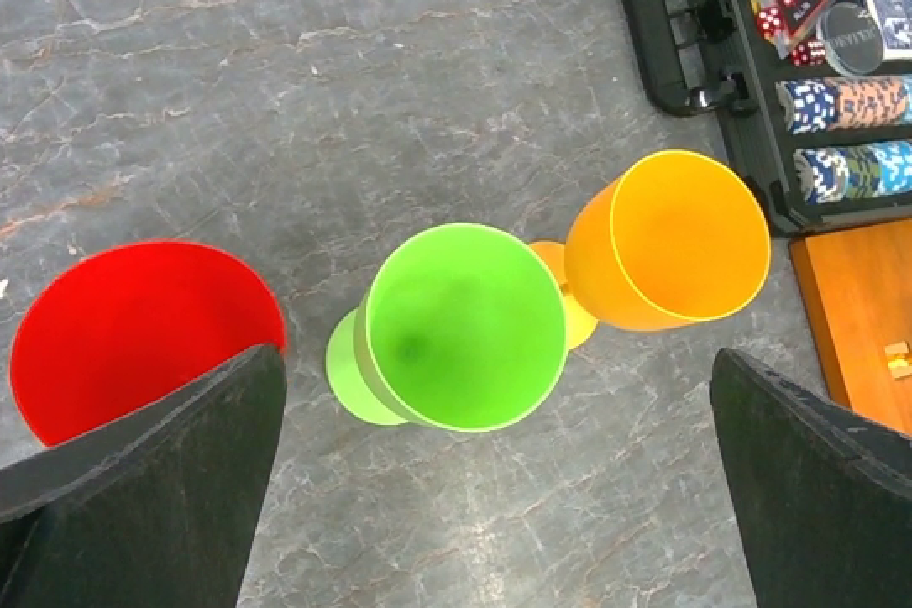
Moving the red cup @ x=160, y=306 over to the green cup @ x=447, y=351 requires a horizontal shift in the frame to the right.
the depth move for the red cup @ x=160, y=306 to reach the orange cup @ x=659, y=267, relative to the camera, is farther
To line up with the orange cup @ x=659, y=267, the gripper should sidestep right.
